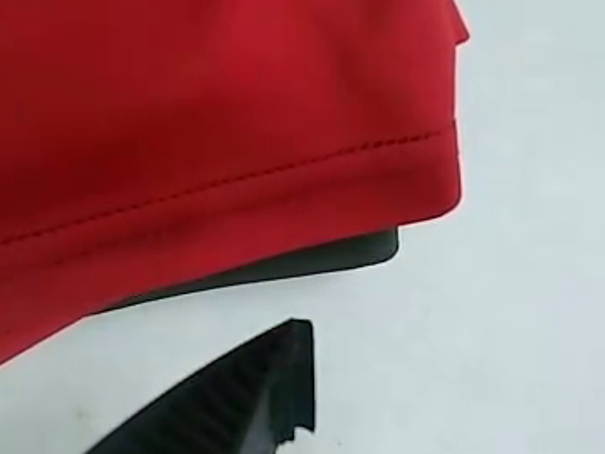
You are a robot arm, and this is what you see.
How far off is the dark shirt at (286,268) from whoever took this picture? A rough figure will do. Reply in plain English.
The dark shirt at (286,268) lies at roughly 0.17m from the camera.

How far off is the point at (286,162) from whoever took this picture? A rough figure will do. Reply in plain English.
The point at (286,162) lies at roughly 0.14m from the camera.

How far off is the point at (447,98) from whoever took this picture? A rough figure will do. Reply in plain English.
The point at (447,98) lies at roughly 0.14m from the camera.

